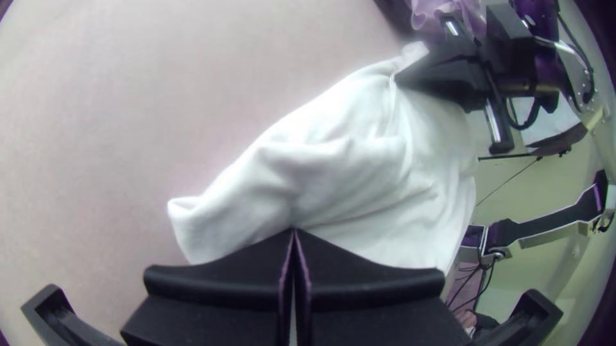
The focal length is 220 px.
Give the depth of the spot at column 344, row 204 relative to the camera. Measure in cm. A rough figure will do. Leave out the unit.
12
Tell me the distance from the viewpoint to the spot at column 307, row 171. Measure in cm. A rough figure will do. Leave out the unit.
10
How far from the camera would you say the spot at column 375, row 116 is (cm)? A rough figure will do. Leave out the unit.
14
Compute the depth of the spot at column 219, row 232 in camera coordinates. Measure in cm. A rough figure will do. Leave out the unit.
8
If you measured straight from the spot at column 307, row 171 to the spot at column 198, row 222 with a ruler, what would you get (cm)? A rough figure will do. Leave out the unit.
5
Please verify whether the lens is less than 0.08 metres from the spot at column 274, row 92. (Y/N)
N
